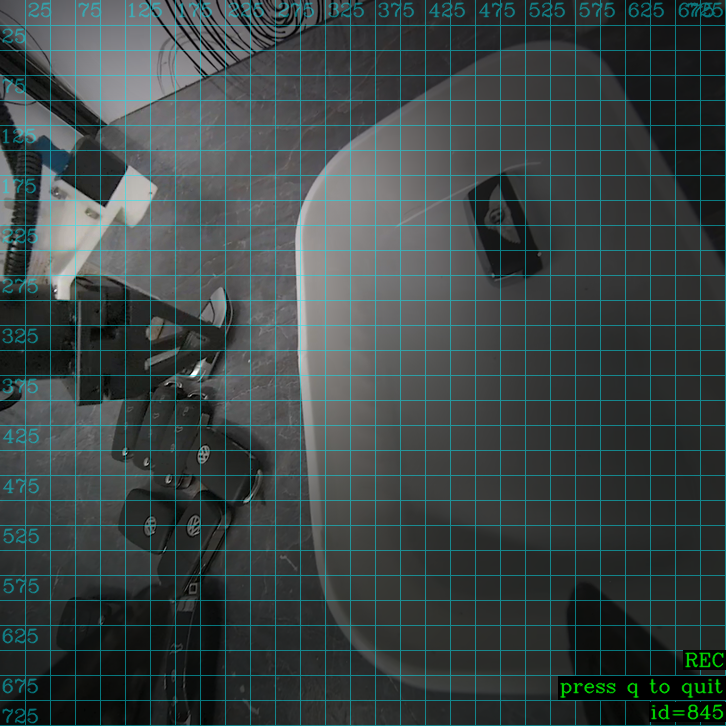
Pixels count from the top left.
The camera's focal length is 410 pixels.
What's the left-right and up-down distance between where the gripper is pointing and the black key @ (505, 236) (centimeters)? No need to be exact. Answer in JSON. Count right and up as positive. {"right_cm": 7, "up_cm": 5}
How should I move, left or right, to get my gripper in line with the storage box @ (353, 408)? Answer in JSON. {"result": "left"}
